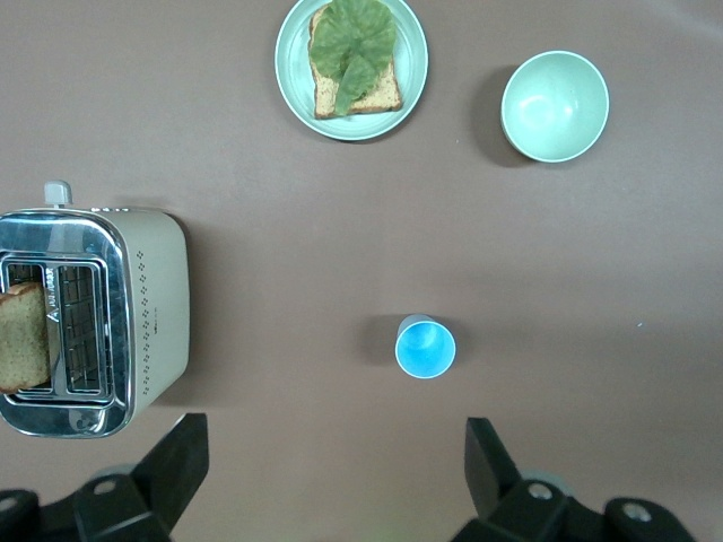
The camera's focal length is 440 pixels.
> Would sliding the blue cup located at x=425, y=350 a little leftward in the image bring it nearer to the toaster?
yes
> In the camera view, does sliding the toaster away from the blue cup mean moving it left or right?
left
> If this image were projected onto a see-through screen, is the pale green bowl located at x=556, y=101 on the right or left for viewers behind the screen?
left
